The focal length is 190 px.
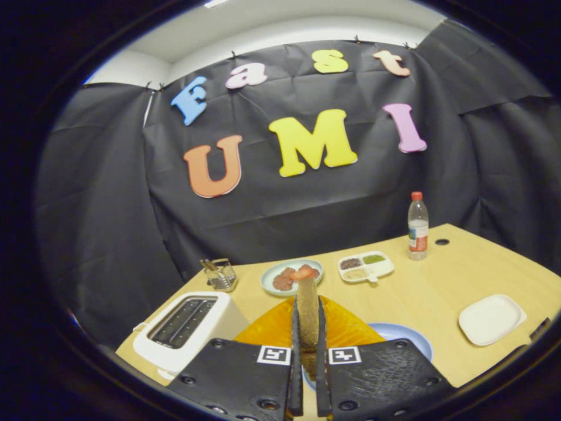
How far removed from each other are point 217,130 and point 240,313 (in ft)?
2.972

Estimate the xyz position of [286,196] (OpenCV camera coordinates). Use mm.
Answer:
(24, -73, 835)

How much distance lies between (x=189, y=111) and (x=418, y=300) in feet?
4.316

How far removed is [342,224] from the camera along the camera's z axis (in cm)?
81.1

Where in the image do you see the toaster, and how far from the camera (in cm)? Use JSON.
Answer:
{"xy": [184, 327], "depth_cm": 18.2}

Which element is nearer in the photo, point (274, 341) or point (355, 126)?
point (274, 341)

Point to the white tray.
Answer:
[491, 320]

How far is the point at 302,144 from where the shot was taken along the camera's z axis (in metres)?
0.794

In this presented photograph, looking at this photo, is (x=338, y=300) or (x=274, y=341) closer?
(x=274, y=341)

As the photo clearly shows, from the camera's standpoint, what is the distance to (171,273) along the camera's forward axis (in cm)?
81.9

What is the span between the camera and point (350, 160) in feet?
2.524

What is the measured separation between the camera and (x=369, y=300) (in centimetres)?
36.9

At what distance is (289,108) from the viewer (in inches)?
30.35

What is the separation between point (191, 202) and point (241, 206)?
27.0 cm

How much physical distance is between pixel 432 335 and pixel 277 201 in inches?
30.96

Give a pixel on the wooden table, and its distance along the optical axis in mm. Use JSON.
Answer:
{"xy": [433, 286], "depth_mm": 309}

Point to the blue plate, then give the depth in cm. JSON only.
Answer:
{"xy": [404, 332], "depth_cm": 19.8}

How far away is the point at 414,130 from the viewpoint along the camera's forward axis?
26.24 inches

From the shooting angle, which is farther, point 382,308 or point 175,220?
point 175,220

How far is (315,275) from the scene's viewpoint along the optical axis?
1.766 ft

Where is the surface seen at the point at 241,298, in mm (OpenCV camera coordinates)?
(-136, 310, 521)
